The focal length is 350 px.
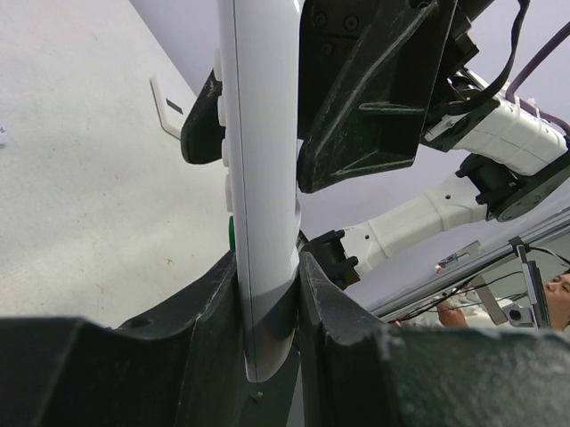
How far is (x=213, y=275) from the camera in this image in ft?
0.36

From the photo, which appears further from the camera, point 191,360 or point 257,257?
point 257,257

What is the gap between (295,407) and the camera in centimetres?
45.8

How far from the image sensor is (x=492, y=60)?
2.250ft

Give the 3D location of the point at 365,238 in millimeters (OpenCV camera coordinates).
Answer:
(117, 30, 500)

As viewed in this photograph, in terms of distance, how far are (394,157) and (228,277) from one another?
0.10 meters

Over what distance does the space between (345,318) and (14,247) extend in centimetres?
28.9

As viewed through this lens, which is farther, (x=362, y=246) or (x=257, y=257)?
(x=362, y=246)

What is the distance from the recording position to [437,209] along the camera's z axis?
47.1 centimetres

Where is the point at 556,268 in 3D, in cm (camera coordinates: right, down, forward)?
(55.9, 10.4, 70.8)

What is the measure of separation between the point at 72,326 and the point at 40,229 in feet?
1.04

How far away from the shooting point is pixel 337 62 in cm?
16.6

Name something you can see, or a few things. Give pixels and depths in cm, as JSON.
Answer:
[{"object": "remote", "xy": [262, 160], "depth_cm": 8.6}]

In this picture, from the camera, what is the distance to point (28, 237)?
280mm

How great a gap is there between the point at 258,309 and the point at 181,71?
2.682 ft

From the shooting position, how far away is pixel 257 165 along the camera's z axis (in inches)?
3.42

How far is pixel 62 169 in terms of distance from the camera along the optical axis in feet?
1.14

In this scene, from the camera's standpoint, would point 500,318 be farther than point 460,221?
Yes
